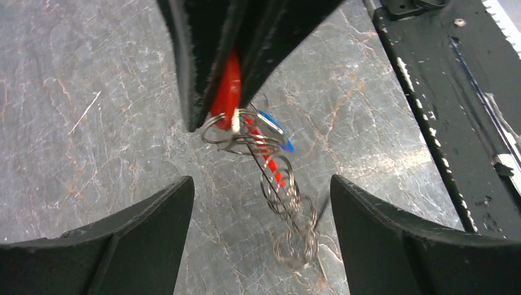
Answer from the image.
**Question:** How far from the tips of my gripper is the long red clip at (225, 104)?
**Answer:** Something like 0.087 metres.

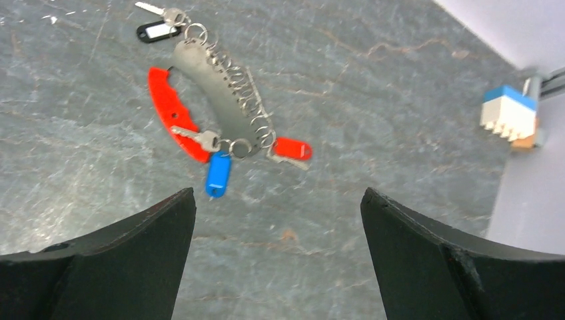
**Question:** How far from the tips of my gripper is the blue key?
**Answer:** Something like 0.171 metres.

